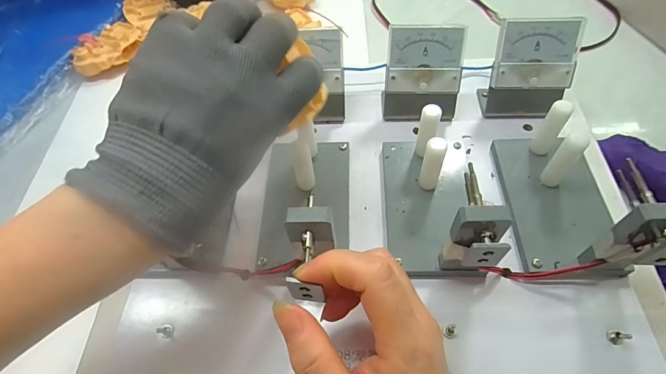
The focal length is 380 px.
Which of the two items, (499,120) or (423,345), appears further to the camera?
(499,120)

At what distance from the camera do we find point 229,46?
18.7 cm

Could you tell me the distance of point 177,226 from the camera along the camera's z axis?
184mm

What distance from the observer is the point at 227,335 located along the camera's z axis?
0.877ft

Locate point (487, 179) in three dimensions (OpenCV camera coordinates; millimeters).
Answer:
(131, -6, 317)

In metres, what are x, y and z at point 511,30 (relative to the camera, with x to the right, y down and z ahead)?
(0.147, -0.129, 0.309)

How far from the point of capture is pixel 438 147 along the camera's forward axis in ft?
0.88

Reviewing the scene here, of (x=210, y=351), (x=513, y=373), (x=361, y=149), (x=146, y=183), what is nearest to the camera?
(x=146, y=183)

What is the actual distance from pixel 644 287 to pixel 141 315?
353mm

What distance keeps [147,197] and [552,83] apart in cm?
32.3

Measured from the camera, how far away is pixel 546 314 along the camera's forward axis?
25.9cm

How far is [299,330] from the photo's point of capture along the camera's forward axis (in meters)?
0.18

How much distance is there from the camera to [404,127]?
1.142 feet

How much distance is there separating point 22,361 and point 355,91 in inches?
14.57

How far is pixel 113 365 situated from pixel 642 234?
0.34m

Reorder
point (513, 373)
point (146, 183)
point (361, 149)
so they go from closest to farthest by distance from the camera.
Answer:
1. point (146, 183)
2. point (513, 373)
3. point (361, 149)

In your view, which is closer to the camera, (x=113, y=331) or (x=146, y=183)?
(x=146, y=183)

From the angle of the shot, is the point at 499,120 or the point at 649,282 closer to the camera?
the point at 649,282

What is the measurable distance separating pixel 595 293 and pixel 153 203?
0.29 metres

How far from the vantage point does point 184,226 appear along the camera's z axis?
188 mm

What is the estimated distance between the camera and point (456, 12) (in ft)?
1.83

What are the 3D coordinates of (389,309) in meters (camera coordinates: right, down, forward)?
(0.027, 0.058, 0.177)

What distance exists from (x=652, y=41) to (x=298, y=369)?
1.904ft
